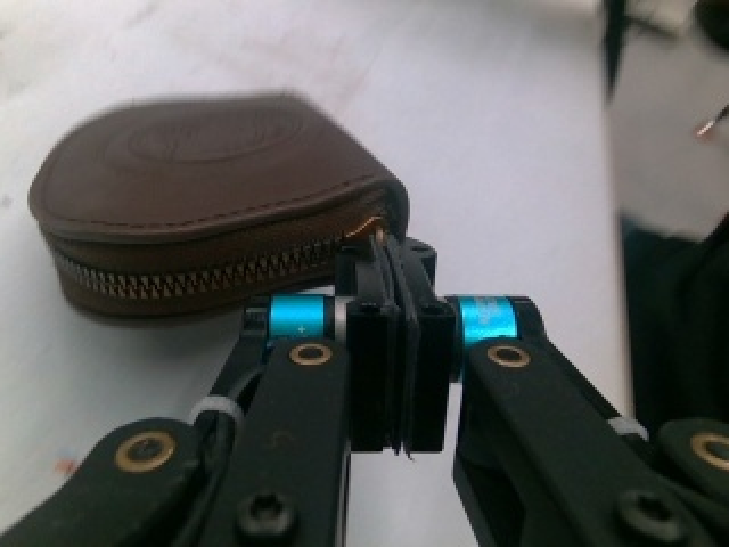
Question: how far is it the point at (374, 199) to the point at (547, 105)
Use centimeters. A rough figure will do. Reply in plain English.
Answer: The actual distance between the point at (374, 199) and the point at (547, 105) is close to 23 centimeters.

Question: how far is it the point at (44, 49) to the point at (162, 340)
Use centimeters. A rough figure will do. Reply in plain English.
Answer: The actual distance between the point at (44, 49) and the point at (162, 340) is close to 17 centimeters.

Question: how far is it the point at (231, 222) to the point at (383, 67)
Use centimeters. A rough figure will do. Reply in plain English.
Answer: The actual distance between the point at (231, 222) and the point at (383, 67) is close to 21 centimeters.

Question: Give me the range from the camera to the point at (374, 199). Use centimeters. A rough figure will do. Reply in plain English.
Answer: The distance from the camera to the point at (374, 199) is 13 centimeters.

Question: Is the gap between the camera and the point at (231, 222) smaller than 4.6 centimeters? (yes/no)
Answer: No.

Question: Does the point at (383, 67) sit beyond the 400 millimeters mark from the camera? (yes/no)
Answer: No.

